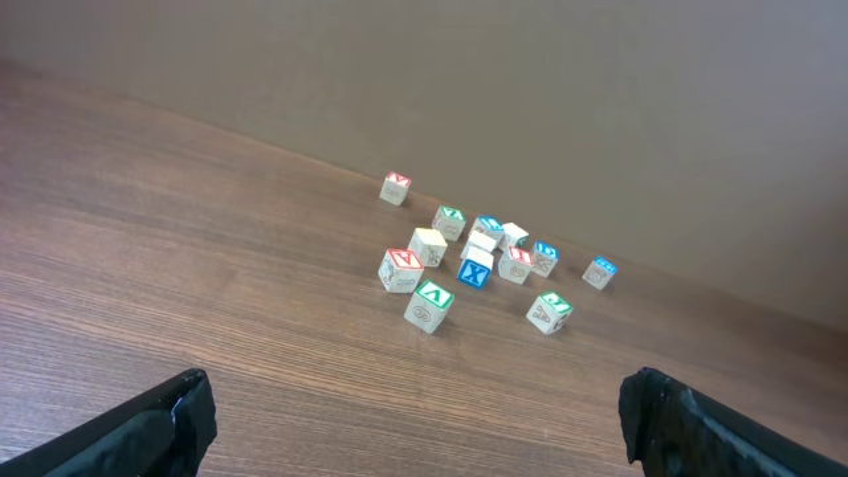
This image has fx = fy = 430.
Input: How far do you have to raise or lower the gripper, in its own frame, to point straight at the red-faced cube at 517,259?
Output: In the gripper frame, the vertical correction needed to align with the red-faced cube at 517,259 is 16.9 centimeters down.
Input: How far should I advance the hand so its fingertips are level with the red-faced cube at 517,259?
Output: Close to 37.0 centimeters.
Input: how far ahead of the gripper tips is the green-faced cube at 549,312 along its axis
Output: 29.4 centimeters.
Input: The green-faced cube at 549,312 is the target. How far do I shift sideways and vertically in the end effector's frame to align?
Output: Move 12.7 centimeters to the right and 18.9 centimeters down.
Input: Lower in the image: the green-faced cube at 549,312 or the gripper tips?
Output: The gripper tips are lower in the image.
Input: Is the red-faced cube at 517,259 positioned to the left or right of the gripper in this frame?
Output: That's right.
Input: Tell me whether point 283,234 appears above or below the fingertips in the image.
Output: Point 283,234 appears above the fingertips in the image.
